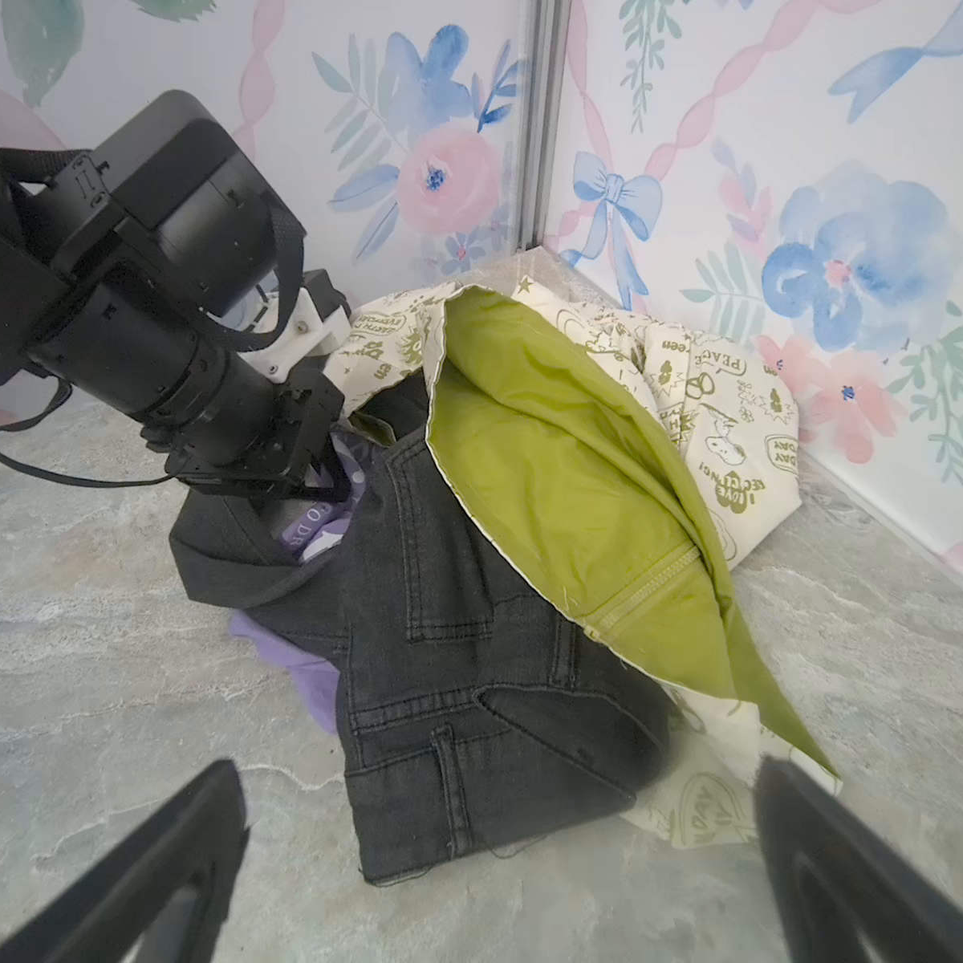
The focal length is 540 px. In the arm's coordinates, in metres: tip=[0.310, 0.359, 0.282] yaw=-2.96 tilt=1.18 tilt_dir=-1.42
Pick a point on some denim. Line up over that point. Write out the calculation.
Denim: pixel (481, 667)
Going straight down, the gripper lands at: (461, 918)
Offset right in the picture: about 0.005 m
Offset up in the picture: about 0.104 m
Picture right, in the arm's axes = (cos(yaw), sin(yaw)) = (cos(-2.96), sin(-2.96)) = (-0.984, -0.181)
Picture up, in the arm's axes = (-sin(yaw), cos(yaw)) = (0.181, -0.984)
Move = offset right * picture right + offset up * picture up = 0.005 * (-0.984, -0.181) + 0.104 * (0.181, -0.984) = (0.014, -0.103) m
Target = tip + move = (0.310, 0.359) + (0.014, -0.103) = (0.324, 0.256) m
Length of the move = sqrt(0.014^2 + (-0.103)^2) = 0.104 m
Lined up before the move (within 0.02 m)? 0.104 >= 0.02, so no
